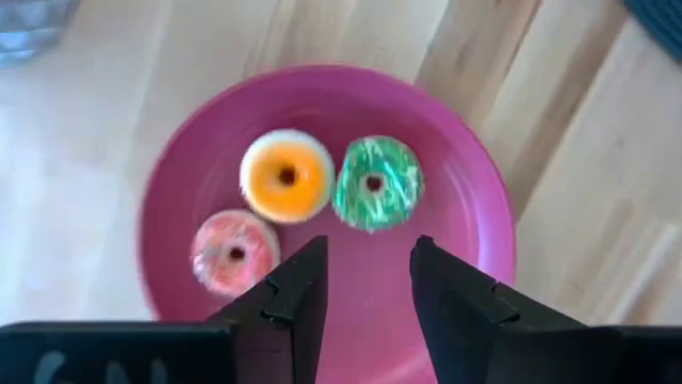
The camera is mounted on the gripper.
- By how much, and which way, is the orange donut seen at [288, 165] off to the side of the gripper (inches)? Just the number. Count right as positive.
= -1.6
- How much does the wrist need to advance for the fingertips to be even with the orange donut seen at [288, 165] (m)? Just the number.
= 0.081
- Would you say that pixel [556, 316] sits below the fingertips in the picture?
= yes
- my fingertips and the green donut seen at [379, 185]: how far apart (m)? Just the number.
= 0.078
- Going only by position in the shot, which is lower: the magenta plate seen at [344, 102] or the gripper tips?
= the gripper tips
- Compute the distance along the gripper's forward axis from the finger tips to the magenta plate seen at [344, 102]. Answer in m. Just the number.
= 0.088
